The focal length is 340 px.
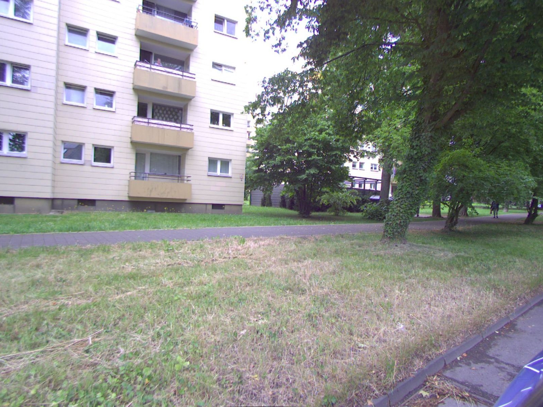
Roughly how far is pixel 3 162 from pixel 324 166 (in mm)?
14768

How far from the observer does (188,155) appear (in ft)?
60.1

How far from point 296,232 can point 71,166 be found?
11432 millimetres

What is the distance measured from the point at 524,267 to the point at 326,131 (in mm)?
11085

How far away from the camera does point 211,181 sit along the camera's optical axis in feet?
62.3

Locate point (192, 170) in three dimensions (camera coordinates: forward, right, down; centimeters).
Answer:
(1848, -436, -174)

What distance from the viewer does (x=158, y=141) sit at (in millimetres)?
16792

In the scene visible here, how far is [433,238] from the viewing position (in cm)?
1054

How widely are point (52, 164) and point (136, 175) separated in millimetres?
4190

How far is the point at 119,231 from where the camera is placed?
31.1 feet

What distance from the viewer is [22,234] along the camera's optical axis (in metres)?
8.28

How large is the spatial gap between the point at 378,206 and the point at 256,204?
11371 mm

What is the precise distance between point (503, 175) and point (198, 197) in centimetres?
1384

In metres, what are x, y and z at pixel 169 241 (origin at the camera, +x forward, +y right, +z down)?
(7.76, -2.35, 0.85)

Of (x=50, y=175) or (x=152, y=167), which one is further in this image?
(x=152, y=167)

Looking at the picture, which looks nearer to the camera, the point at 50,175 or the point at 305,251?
the point at 305,251

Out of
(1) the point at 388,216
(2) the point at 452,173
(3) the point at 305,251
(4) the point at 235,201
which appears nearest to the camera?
(3) the point at 305,251

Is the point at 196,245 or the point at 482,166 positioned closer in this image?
the point at 196,245

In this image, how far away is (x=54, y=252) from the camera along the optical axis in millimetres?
5767

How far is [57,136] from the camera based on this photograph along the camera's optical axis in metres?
15.2

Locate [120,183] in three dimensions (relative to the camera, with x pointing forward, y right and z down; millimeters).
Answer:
(16640, -7533, -951)

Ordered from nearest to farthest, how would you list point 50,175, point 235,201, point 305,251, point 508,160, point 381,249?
point 305,251, point 381,249, point 508,160, point 50,175, point 235,201

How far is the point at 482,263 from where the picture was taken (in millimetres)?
6814
